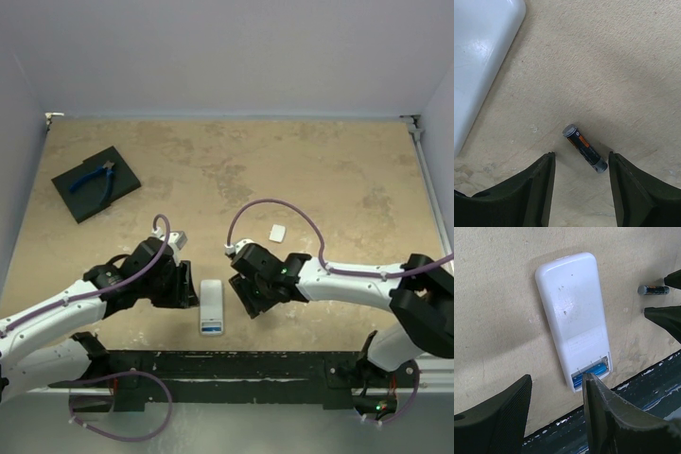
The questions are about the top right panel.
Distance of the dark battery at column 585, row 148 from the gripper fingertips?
0.5 centimeters
